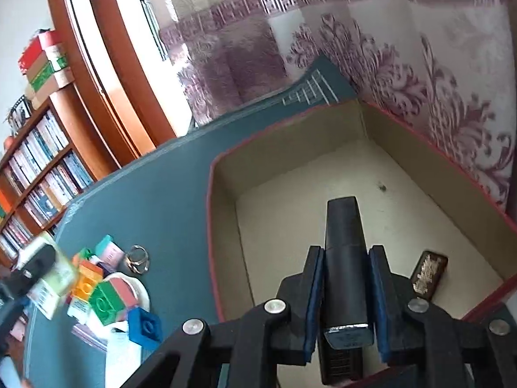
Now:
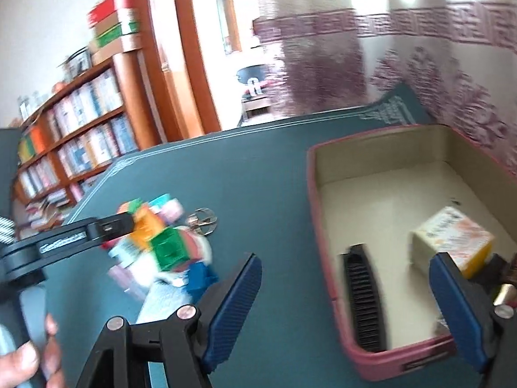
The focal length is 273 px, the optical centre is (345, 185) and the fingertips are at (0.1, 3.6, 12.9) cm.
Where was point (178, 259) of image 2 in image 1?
[116, 310]
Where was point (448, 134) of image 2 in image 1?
[363, 108]
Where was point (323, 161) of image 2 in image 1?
[228, 174]
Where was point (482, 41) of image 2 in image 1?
out of view
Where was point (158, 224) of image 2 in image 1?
[97, 275]
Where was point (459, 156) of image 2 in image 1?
[380, 131]
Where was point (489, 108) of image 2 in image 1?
[403, 69]
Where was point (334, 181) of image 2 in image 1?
[251, 188]
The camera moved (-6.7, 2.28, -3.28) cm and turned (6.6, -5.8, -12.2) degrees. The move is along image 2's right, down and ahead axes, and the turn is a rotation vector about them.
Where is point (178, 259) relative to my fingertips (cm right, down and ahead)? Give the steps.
Same point in image 1: (116, 310)
Lens distortion: too large to triangulate
Depth by eye ≈ 19.8 cm
Right of the camera ≈ -14.4 cm
Down from the camera ≈ 6.4 cm
Offset = (right, down, depth) − fingertips = (-14.4, 6.4, 19.8) − (0.1, 3.6, 12.9) = (-14.5, 2.8, 6.9) cm
Between the fingers? no
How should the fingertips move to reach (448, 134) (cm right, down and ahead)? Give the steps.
Same point in image 1: (363, 108)
Lens distortion: too large to triangulate
Depth by eye ≈ 32.0 cm
Right of the camera ≈ 13.0 cm
Down from the camera ≈ -6.4 cm
Offset = (right, down, depth) − fingertips = (13.0, -6.4, 32.0) − (0.1, 3.6, 12.9) = (12.9, -10.0, 19.1) cm
Between the fingers? no
